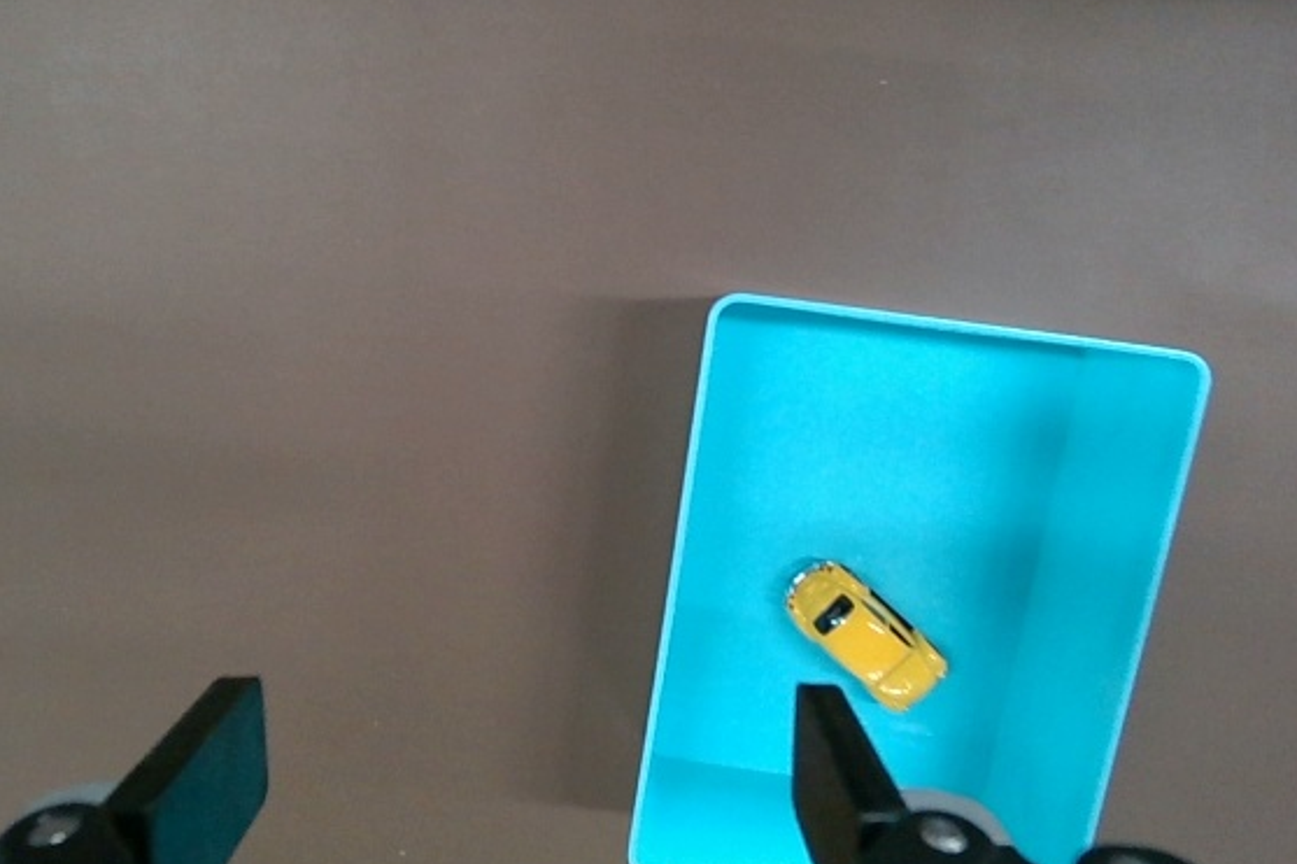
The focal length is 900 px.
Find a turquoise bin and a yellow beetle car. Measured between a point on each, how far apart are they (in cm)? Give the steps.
Turquoise bin: pixel (993, 471), depth ≈ 53.6 cm
Yellow beetle car: pixel (837, 611), depth ≈ 52.4 cm
Offset in the image plane ≈ 12.5 cm
Depth offset = 53.6 - 52.4 = 1.2 cm
Straight-line distance = sqrt(offset in the image plane^2 + depth offset^2) = sqrt(12.5^2 + 1.2^2) = 12.6 cm
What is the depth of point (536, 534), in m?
0.556
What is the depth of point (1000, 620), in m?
0.547
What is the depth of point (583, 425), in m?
0.544
